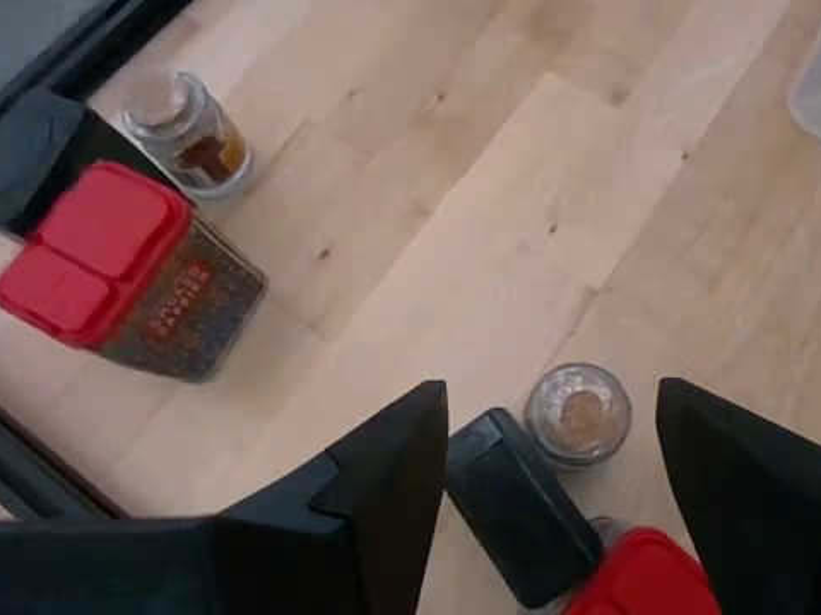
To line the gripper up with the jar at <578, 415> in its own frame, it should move 0.021 m right and 0.049 m down.
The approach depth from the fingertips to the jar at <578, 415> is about 0.082 m.
